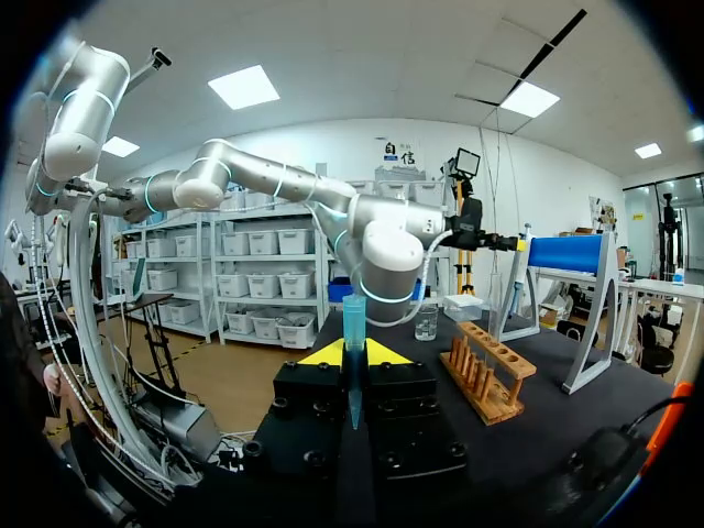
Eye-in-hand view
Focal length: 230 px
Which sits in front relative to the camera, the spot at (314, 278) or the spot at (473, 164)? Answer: The spot at (473, 164)
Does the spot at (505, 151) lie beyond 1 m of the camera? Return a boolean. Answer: True
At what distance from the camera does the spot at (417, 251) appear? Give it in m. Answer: 0.36 m
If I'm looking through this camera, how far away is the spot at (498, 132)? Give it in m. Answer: 2.43 m
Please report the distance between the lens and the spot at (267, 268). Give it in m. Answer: 2.53 m
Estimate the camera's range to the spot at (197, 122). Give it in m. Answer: 2.05 m
